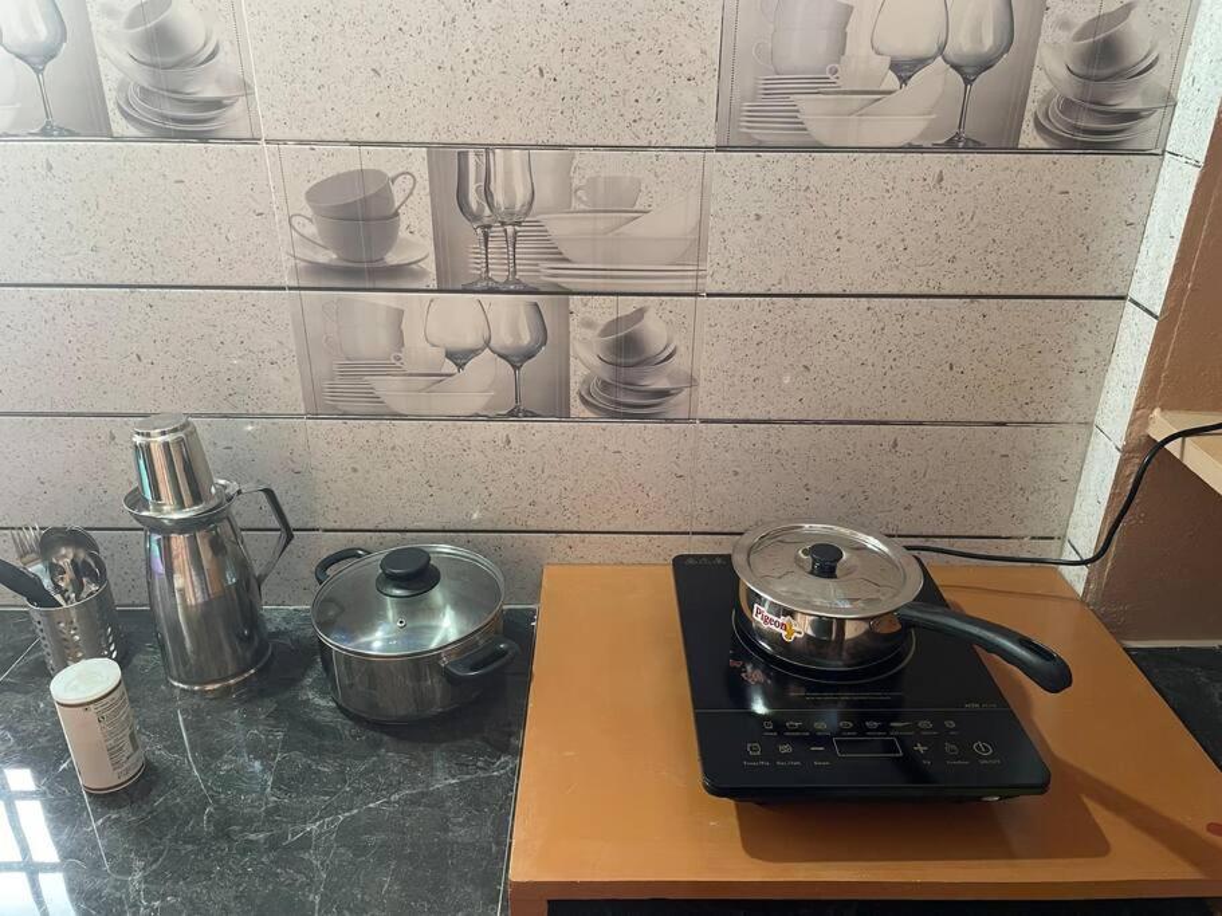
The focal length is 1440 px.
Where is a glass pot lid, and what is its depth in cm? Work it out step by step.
Pixel: (408, 601)
Edge pixels: (313, 617), (503, 584)
Size in the image = sqrt((503 - 313)^2 + (617 - 584)^2) = 193 px
Real size: about 17.6 cm
Distance from the camera = focal length * real size / size in the image = 1440 * 17.6 / 193 = 131.3 cm
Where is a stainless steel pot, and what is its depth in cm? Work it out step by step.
Pixel: (856, 604)
Edge pixels: (735, 566), (1068, 668)
Size in the image = sqrt((1068 - 735)^2 + (668 - 566)^2) = 348 px
Real size: about 29.7 cm
Distance from the camera = focal length * real size / size in the image = 1440 * 29.7 / 348 = 122.9 cm
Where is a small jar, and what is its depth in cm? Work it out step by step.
Pixel: (98, 724)
Edge pixels: (81, 661), (116, 790)
Size in the image = sqrt((116 - 81)^2 + (790 - 661)^2) = 134 px
Real size: about 11.3 cm
Distance from the camera = focal length * real size / size in the image = 1440 * 11.3 / 134 = 121.4 cm
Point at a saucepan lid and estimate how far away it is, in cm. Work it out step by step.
Pixel: (826, 569)
Edge pixels: (733, 555), (922, 584)
Size in the image = sqrt((922 - 733)^2 + (584 - 555)^2) = 191 px
Real size: about 16.7 cm
Distance from the camera = focal length * real size / size in the image = 1440 * 16.7 / 191 = 125.9 cm
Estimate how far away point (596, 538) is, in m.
1.45
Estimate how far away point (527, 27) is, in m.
1.25
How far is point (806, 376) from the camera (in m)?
1.38
